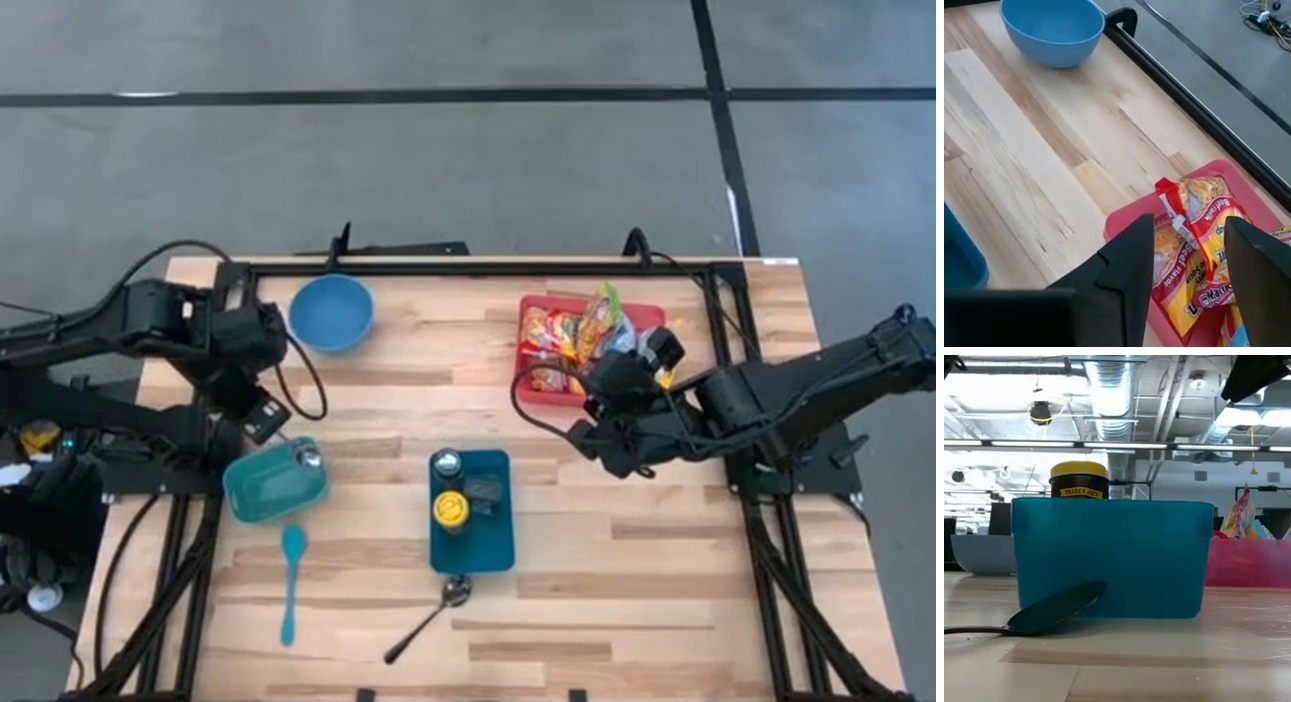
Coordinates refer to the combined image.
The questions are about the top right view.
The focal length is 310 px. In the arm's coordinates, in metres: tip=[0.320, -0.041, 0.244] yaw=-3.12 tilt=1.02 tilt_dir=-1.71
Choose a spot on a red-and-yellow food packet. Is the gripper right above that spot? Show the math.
Red-and-yellow food packet: pixel (1190, 240)
Going straight down, the gripper lands at: (1107, 344)
Error right in the image: about 0.068 m
Error up in the image: about 0.089 m
Image right, in the arm's axes = (cos(yaw), sin(yaw)) = (cos(-3.12), sin(-3.12)) = (-1.000, -0.022)
Image up, in the arm's axes = (-sin(yaw), cos(yaw)) = (0.022, -1.000)
Move = error right * image right + error up * image up = 0.068 * (-1.000, -0.022) + 0.089 * (0.022, -1.000) = (-0.066, -0.090) m
Goal = tip + move = (0.320, -0.041) + (-0.066, -0.090) = (0.254, -0.131) m
Distance to move = sqrt((-0.066)^2 + (-0.090)^2) = 0.112 m
Lined up (within 0.02 m)? 0.112 >= 0.02, so no
